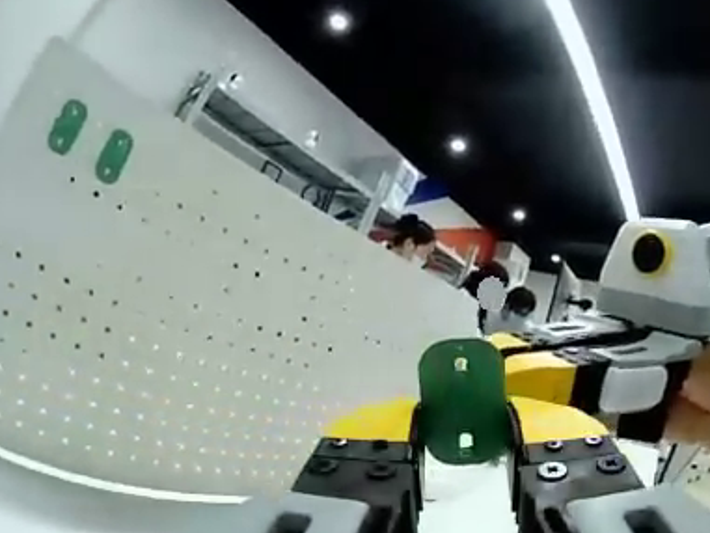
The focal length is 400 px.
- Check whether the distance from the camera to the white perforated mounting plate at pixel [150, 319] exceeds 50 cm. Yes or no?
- no
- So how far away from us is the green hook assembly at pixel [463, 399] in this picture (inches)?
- 4.2 in from the camera.
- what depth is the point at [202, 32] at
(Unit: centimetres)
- Somewhere near 232.6 cm.
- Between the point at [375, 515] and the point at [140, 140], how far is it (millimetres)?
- Around 334 mm.
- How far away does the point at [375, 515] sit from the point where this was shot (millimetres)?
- It's roughly 61 mm from the lens.
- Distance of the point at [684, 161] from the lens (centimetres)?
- 242.1 cm or so.
